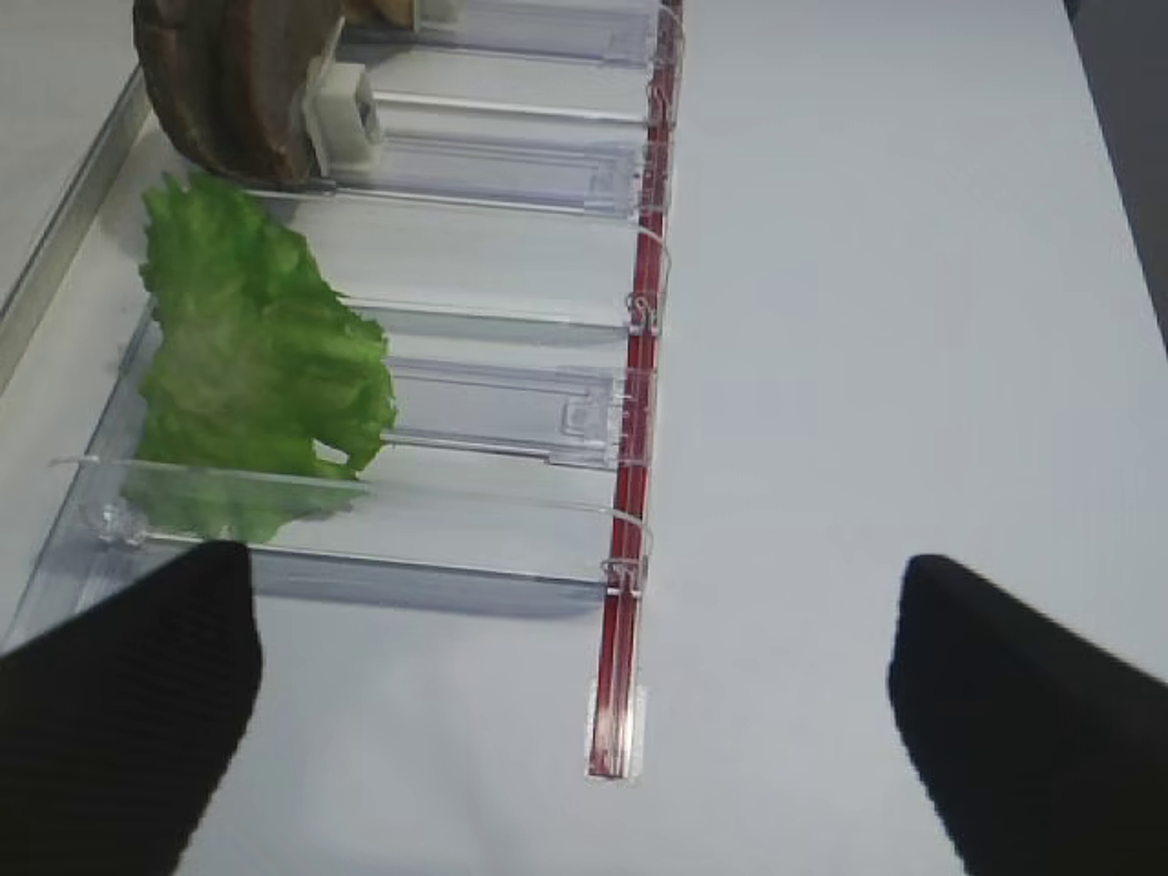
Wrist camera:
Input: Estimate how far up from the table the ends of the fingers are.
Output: approx. 16.0 cm
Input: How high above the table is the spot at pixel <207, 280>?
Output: approx. 7.6 cm
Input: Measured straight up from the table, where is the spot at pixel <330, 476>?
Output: approx. 2.2 cm
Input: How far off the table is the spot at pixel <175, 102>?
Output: approx. 6.9 cm
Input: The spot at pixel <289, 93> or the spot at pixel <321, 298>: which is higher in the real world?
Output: the spot at pixel <321, 298>
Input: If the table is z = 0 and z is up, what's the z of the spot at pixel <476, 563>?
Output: approx. 0.0 cm
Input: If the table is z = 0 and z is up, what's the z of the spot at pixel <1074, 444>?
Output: approx. 0.0 cm
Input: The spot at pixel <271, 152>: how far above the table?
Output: approx. 4.5 cm
